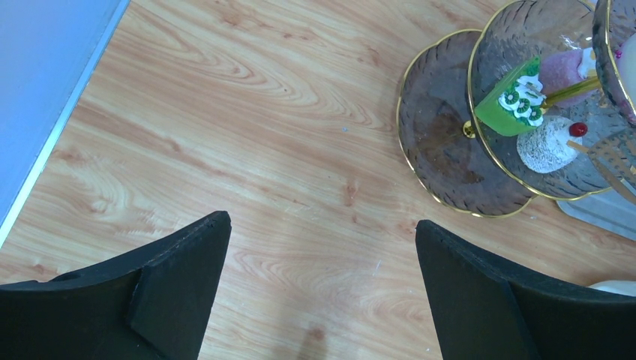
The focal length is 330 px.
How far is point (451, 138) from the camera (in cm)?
41.9
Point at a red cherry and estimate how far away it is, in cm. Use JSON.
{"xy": [577, 127], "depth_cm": 28.8}
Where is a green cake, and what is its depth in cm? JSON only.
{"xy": [508, 112], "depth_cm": 28.4}
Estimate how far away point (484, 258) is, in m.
0.096
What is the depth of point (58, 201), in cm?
34.1
